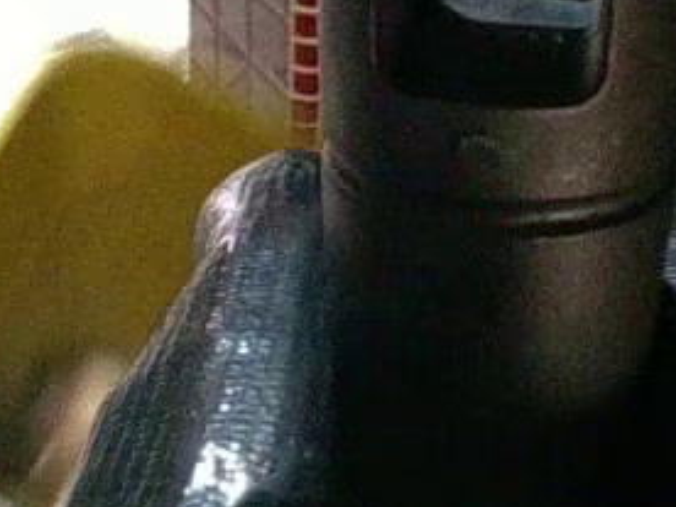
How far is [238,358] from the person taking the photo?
0.205 ft

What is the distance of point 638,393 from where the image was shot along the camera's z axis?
2.67 inches

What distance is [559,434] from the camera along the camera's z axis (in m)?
0.066

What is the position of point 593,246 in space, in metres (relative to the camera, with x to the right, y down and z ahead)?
(0.015, 0.000, 0.059)

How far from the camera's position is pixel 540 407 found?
6.5 cm

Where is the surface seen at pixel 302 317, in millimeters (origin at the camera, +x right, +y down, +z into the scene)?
(-2, 4, 66)

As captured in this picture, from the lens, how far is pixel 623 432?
0.224ft

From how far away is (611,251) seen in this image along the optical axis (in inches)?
2.36

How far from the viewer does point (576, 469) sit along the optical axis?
0.223 feet

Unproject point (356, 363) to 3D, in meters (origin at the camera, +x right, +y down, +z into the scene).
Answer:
(0.001, 0.007, 0.067)

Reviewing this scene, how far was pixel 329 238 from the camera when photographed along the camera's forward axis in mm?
66

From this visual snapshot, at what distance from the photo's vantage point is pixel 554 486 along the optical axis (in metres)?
0.068
